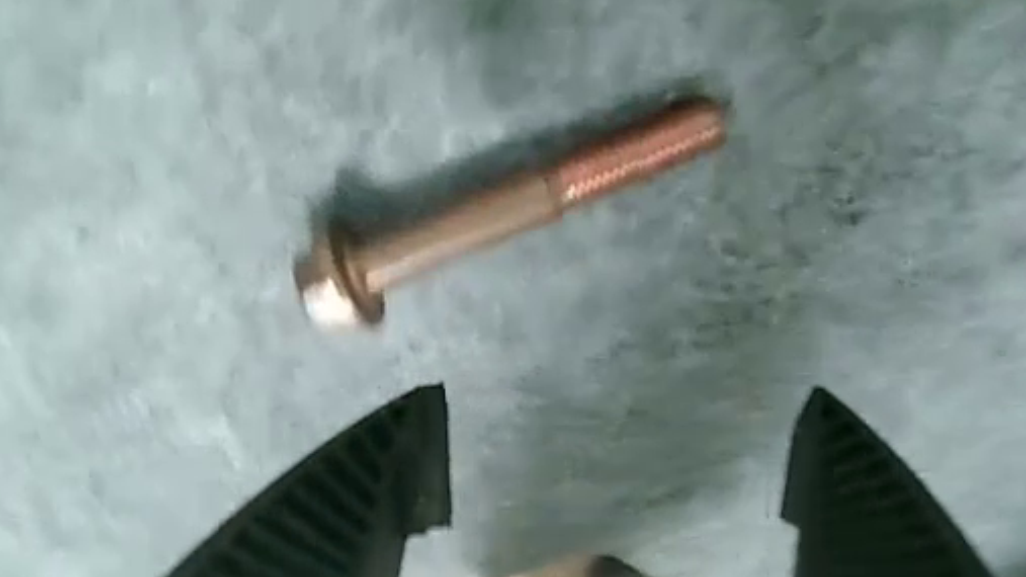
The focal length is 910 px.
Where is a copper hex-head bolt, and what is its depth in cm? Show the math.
Position in the image: (345, 274)
Opposite edges: (299, 294), (723, 139)
Size in pixels = sqrt((723 - 299)**2 + (294 - 139)**2) = 451 px
Physical size ~ 7.9 cm
Distance = focal length * physical size / size in pixels = 910 * 7.9 / 451 = 15.9 cm
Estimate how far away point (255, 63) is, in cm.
14.5
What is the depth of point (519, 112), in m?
0.152
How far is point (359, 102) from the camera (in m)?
0.150
